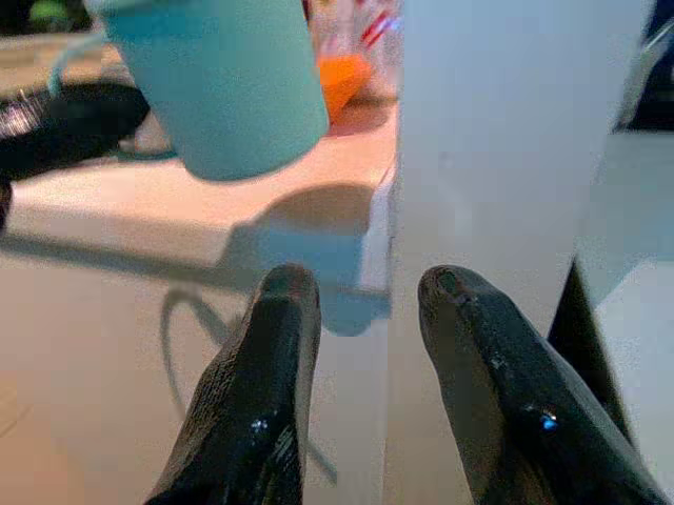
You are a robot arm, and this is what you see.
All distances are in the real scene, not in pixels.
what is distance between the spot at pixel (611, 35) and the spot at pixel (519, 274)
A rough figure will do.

Around 12 cm.

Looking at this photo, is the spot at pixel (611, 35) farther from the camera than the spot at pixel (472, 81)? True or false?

false

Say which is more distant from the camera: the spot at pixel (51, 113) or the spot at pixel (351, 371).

The spot at pixel (351, 371) is the farther one.

